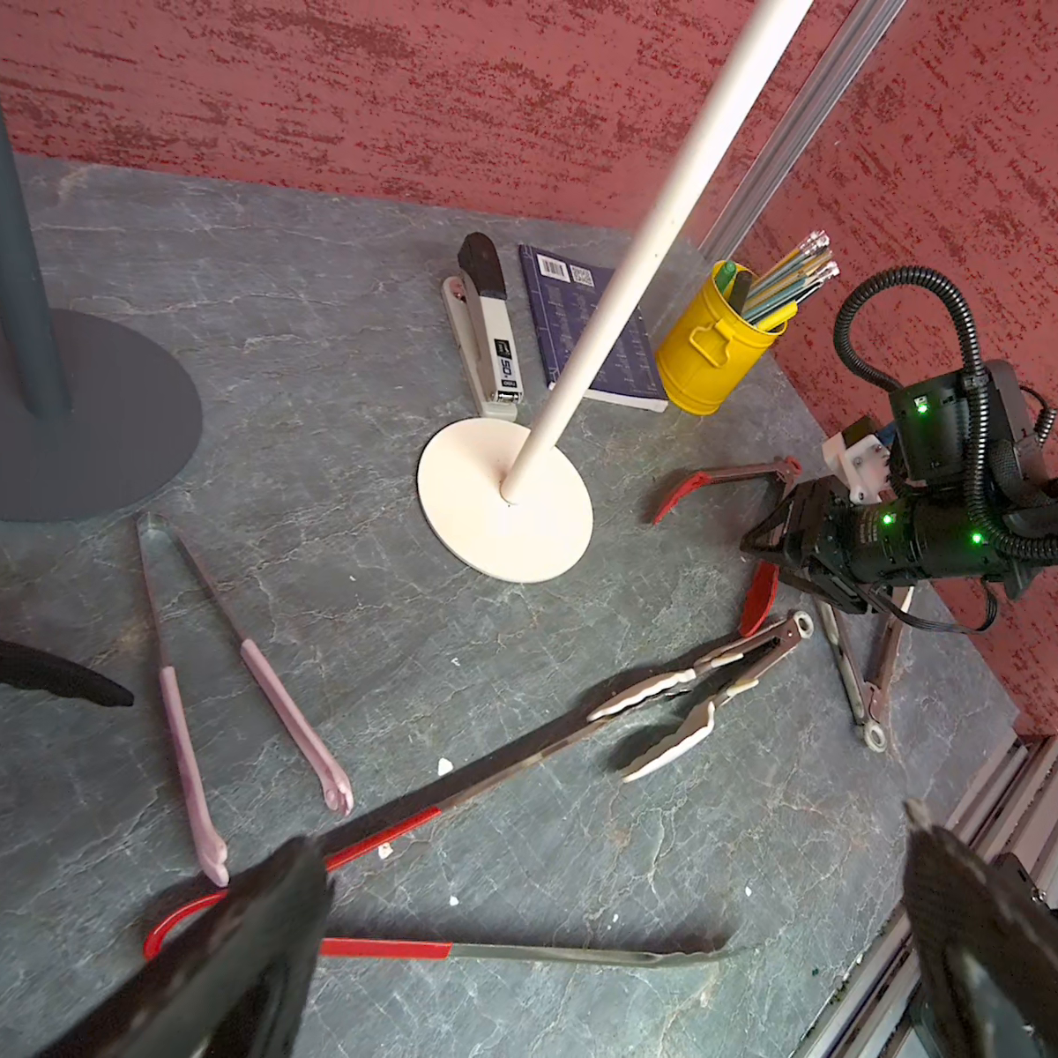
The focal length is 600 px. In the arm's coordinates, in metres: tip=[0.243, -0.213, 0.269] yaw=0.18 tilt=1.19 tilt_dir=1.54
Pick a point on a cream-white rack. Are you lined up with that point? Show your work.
Cream-white rack: pixel (493, 531)
Going straight down, the gripper lands at: (348, 969)
Gap right in the picture ≈ 0.034 m
Gap up in the picture ≈ 0.247 m
Picture right, in the arm's axes = (cos(yaw), sin(yaw)) = (cos(0.18), sin(0.18)) = (0.984, 0.179)
Picture up, in the arm's axes = (-sin(yaw), cos(yaw)) = (-0.179, 0.984)
Move = gap right × picture right + gap up × picture up = 0.034 × (0.984, 0.179) + 0.247 × (-0.179, 0.984) = (-0.011, 0.249) m
New position = tip + move = (0.243, -0.213) + (-0.011, 0.249) = (0.232, 0.036) m
Distance to move = √((-0.011)² + 0.249²) = 0.249 m
Lined up (within 0.02 m)? 0.249 ≥ 0.02, so no
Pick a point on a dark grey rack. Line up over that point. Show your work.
Dark grey rack: pixel (96, 432)
Going straight down, the gripper lands at: (348, 969)
Gap right in the picture ≈ -0.198 m
Gap up in the picture ≈ 0.226 m
Picture right, in the arm's axes = (cos(yaw), sin(yaw)) = (cos(0.18), sin(0.18)) = (0.984, 0.179)
Picture up, in the arm's axes = (-sin(yaw), cos(yaw)) = (-0.179, 0.984)
Move = gap right × picture right + gap up × picture up = -0.198 × (0.984, 0.179) + 0.226 × (-0.179, 0.984) = (-0.235, 0.187) m
New position = tip + move = (0.243, -0.213) + (-0.235, 0.187) = (0.008, -0.026) m
Distance to move = √((-0.235)² + 0.187²) = 0.300 m
Lined up to begin with (within 0.02 m)? 0.300 ≥ 0.02, so no
